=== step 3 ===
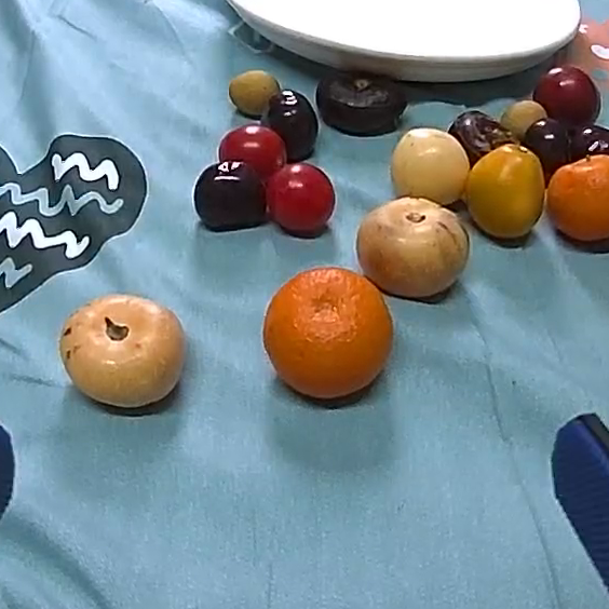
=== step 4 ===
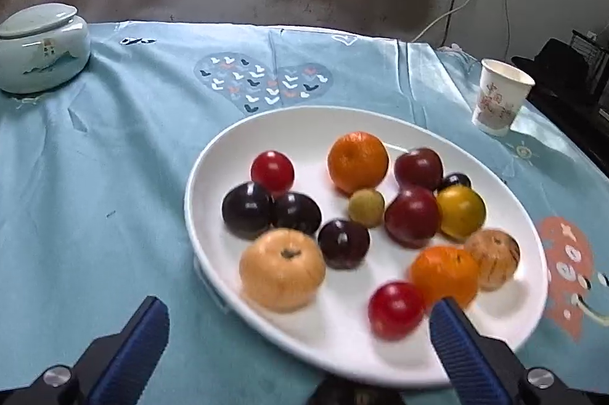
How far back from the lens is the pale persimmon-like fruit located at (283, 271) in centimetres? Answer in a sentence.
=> I'd estimate 18.8 centimeters.
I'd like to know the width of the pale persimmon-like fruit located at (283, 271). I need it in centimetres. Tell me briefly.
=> About 4.5 centimeters across.
